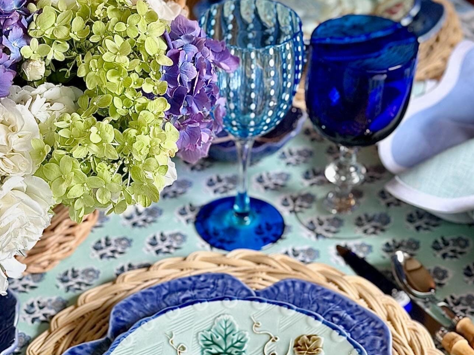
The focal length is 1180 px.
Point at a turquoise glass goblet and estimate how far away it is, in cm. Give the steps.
Position in the image: (251, 110)
Edge pixels: (239, 247), (262, 0)
Size in the image = √((262 − 239)² + (247 − 0)²) = 248 px
Real size ≈ 22.9 cm
Depth = focal length × real size / size in the image = 1180 × 22.9 / 248 = 109.0 cm
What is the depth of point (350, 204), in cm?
116.1
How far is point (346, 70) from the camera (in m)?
1.033
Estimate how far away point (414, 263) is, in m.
1.075
